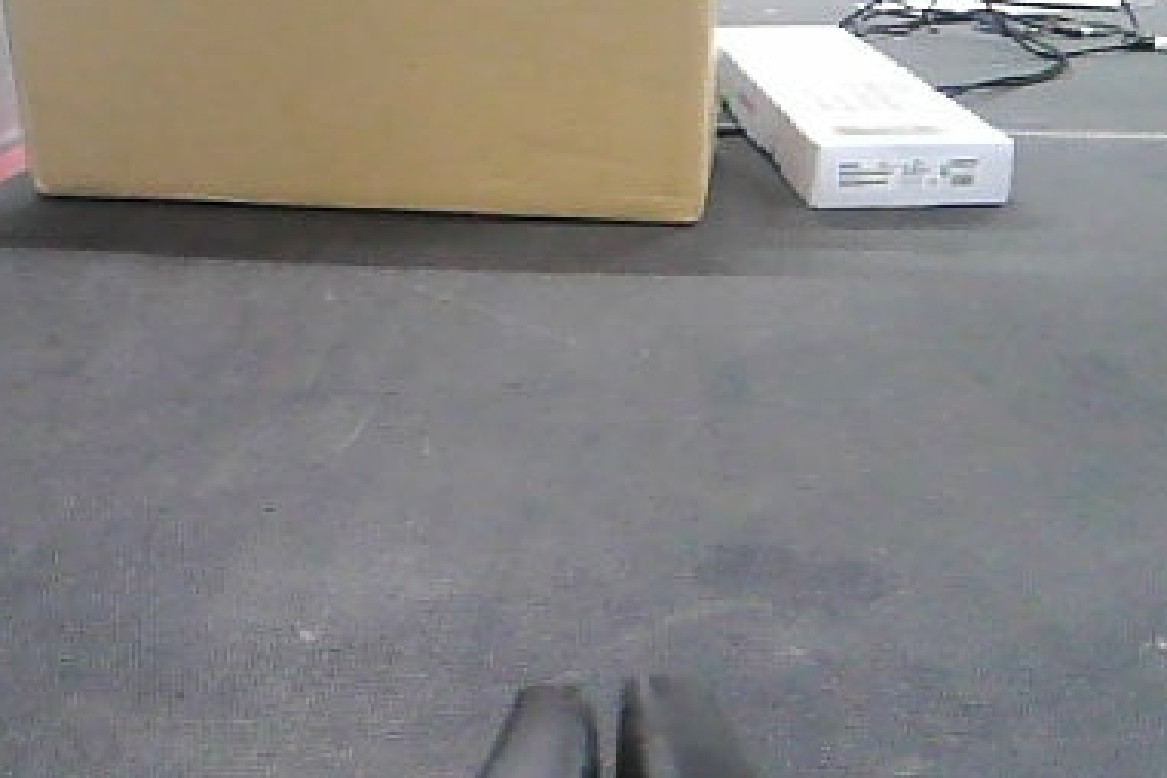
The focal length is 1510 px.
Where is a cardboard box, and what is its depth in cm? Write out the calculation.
Location: (304, 10)
Edges: (7, 8), (711, 21)
Size in the image = sqrt((711 - 7)^2 + (21 - 8)^2) = 704 px
Actual size ≈ 44.9 cm
Distance = focal length * actual size / size in the image = 1510 * 44.9 / 704 = 96.3 cm
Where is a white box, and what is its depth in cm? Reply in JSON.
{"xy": [849, 127], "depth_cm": 107.1}
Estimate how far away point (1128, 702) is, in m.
0.461
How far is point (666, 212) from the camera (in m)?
0.989
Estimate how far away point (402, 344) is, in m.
0.767
